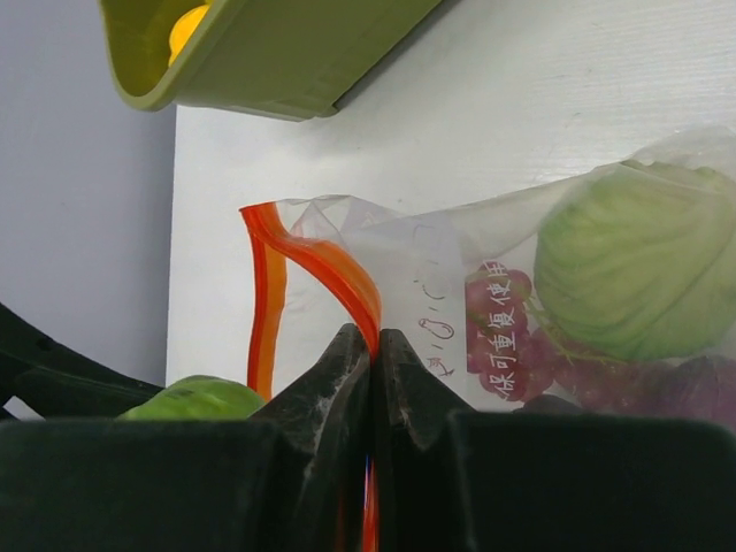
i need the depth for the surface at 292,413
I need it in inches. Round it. The surface at 292,413 sits about 3in away.
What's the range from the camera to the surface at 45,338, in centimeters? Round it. It's 23cm away.
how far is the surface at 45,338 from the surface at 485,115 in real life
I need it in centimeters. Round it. About 30cm.
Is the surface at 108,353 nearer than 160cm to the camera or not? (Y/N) Y
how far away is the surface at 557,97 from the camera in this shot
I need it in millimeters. It's about 316mm away.
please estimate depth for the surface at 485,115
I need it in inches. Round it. 14in, roughly.
